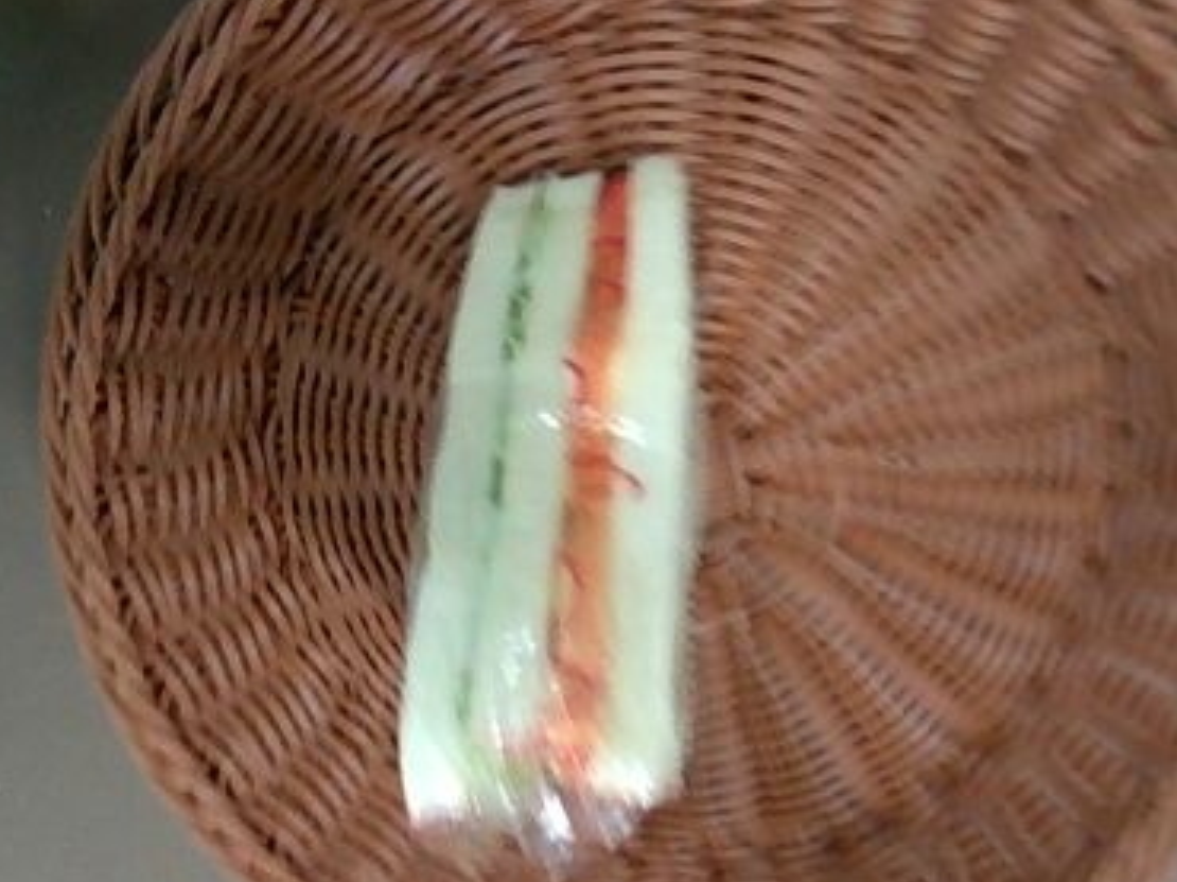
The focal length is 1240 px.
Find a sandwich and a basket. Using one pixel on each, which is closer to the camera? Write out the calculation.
Sandwich: at (561, 514), depth ≈ 25.0 cm
Basket: at (1041, 415), depth ≈ 30.8 cm
Compare the depths: 25.0 < 30.8
Closer: sandwich
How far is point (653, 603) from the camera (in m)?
0.253
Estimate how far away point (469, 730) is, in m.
0.243
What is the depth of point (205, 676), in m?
0.314
